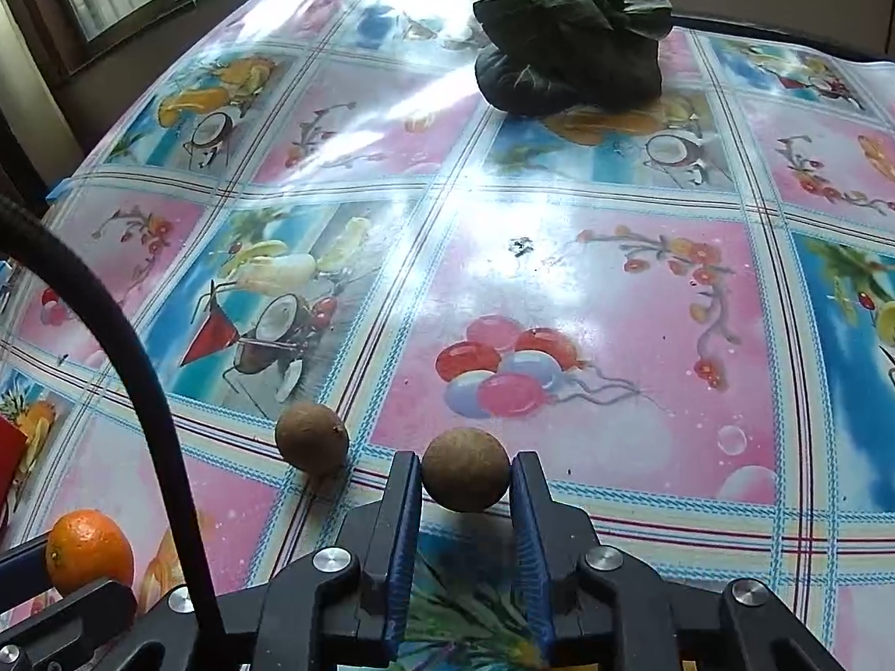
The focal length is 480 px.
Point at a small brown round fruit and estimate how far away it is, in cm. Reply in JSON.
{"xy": [467, 468], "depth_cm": 11.4}
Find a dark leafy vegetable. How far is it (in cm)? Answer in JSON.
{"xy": [566, 27], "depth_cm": 23.1}
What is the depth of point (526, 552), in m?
0.091
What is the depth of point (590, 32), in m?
0.233
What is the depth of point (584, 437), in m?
0.138
